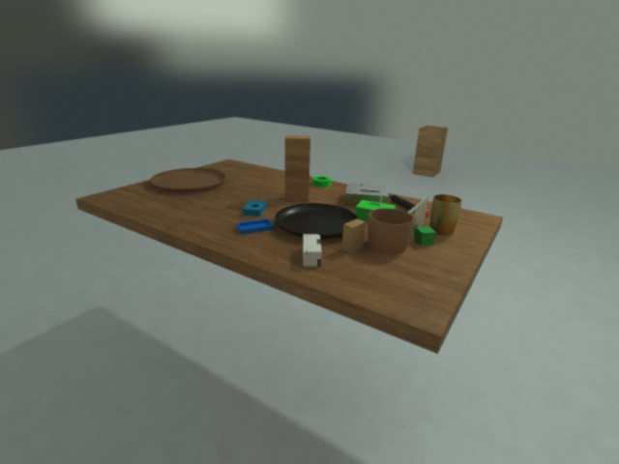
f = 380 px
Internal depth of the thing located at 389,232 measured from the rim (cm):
5.9
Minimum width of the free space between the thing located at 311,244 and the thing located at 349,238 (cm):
4.4
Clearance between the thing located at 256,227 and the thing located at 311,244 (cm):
10.7
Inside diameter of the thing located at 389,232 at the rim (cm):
8.4
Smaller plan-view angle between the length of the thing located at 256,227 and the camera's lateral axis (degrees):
25
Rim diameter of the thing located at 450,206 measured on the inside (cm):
5.6
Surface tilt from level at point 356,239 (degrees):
90
